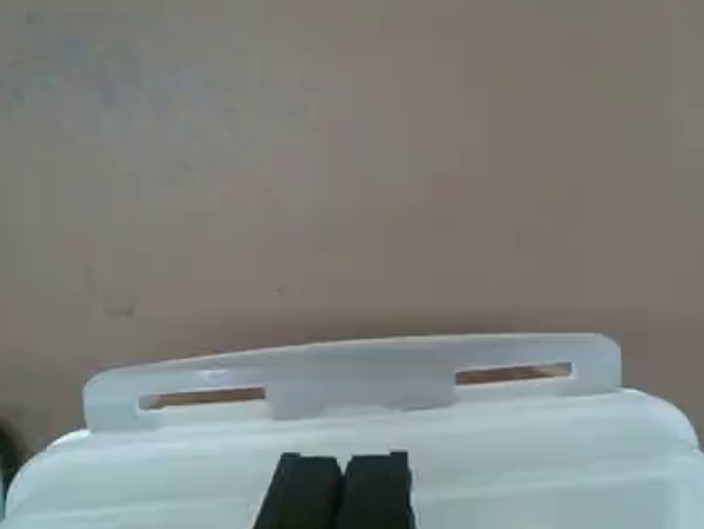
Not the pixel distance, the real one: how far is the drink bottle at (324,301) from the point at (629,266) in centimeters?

This image doesn't seem to have a drink bottle in it.

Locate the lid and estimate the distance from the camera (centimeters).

(548,489), 20.5cm

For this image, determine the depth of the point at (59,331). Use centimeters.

Looks like 30.7cm.

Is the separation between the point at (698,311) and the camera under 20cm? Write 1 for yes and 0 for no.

0

